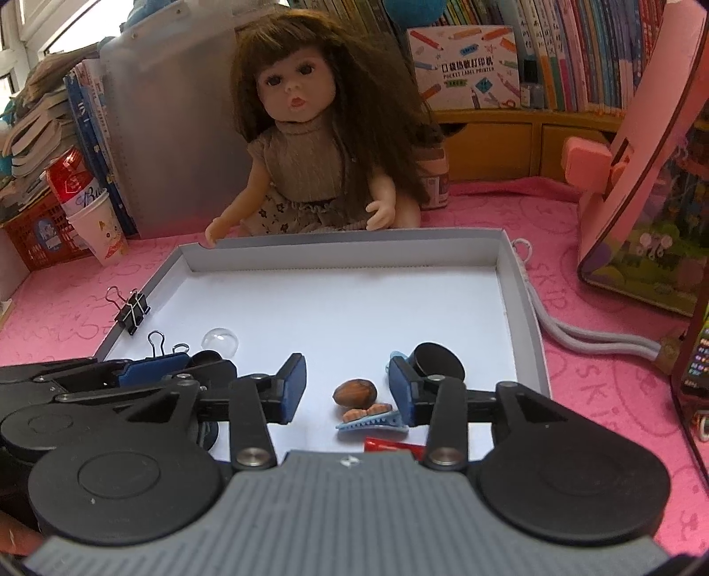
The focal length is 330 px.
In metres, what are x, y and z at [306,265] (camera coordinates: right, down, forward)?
(-0.037, -0.014, 0.283)

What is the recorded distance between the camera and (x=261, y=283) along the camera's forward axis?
282 millimetres

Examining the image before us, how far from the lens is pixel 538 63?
26.1cm

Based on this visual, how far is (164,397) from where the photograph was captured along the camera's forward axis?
76mm

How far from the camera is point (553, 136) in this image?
296 millimetres

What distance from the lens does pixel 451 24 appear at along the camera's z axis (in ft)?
0.91

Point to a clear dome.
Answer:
(220, 341)

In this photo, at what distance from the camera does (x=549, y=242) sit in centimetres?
26.1

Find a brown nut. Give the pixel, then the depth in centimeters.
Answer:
(354, 393), 17.3 centimeters

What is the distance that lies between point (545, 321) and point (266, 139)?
28.2 cm

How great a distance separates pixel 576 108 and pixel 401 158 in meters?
0.25

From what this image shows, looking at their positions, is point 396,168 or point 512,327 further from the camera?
point 396,168

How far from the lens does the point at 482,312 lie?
21.5 centimetres

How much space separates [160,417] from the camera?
7.3cm

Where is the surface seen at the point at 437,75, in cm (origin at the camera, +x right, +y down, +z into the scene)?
(9.1, -21.7, 29.1)

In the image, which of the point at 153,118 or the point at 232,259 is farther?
the point at 153,118

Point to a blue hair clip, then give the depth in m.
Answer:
[372, 419], 0.161 m

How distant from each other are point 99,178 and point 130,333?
0.29m

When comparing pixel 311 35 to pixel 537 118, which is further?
pixel 537 118

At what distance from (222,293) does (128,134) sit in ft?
1.00

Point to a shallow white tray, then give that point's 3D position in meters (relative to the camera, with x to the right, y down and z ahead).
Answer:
[522,306], at (0.105, 0.015, 0.182)
